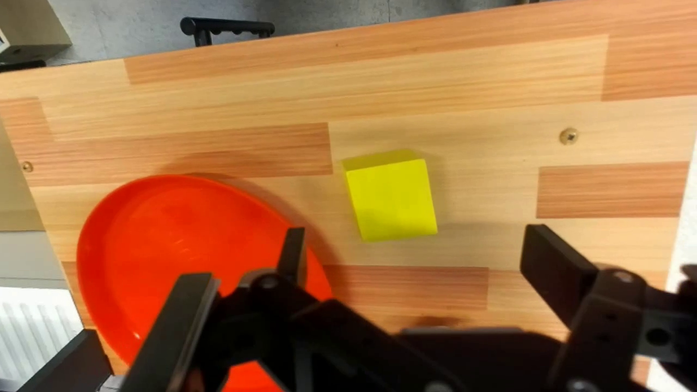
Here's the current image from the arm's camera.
50 centimeters — is the orange plate located at (163,234) closer than that to the camera?
A: Yes
B: No
=> A
What's the additional depth of pixel (146,211) compared with pixel (270,276)?
A: 14.9 centimeters
B: 9.8 centimeters
C: 22.4 centimeters
=> A
The yellow cube located at (392,200) further away than pixel (153,372)?
A: No
B: Yes
=> B
camera to pixel (396,356) distance pls
A: 11.7 centimeters
B: 7.6 centimeters
=> B
Is it the case that pixel (572,347) is closer to the camera than pixel (574,180)?
A: No
B: Yes
=> B
What is the depth value of pixel (237,269)?
A: 26.8 centimeters
B: 15.6 centimeters
=> A
The orange plate located at (163,234) from the yellow cube located at (392,200), distance?
A: 27.2 centimeters
B: 73.9 centimeters
C: 16.5 centimeters
D: 44.8 centimeters
=> C
